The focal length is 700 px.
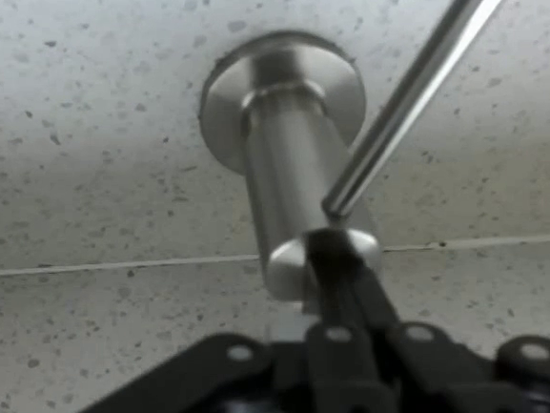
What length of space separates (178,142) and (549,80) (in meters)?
0.118

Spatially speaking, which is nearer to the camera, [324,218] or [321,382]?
[321,382]

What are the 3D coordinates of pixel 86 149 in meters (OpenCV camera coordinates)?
(-0.061, -0.018, 0.220)

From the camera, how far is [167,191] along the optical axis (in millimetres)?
237

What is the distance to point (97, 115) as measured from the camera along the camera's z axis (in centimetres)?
21.2

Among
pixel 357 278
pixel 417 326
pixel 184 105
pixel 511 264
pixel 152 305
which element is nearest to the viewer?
pixel 417 326

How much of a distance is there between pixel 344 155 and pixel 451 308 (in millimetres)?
91

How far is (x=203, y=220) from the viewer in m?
0.249

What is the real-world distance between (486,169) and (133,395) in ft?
0.590

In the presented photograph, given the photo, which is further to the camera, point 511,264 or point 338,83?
point 511,264

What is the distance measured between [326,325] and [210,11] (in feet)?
0.340

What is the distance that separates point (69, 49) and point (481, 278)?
166mm

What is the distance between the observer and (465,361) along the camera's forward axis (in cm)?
12.3

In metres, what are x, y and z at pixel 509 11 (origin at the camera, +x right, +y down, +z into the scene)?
(0.067, -0.056, 0.211)

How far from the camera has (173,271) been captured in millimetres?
258

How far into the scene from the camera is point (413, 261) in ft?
0.882

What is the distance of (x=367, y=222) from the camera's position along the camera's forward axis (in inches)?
6.69

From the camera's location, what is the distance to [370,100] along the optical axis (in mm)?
224

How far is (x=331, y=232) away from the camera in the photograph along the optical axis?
0.542ft

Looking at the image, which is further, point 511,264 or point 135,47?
point 511,264

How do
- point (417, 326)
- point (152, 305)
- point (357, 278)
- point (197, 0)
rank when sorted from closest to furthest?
point (417, 326) < point (357, 278) < point (197, 0) < point (152, 305)

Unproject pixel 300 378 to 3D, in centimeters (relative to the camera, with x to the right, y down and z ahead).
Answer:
(0.4, 2.9, 12.0)
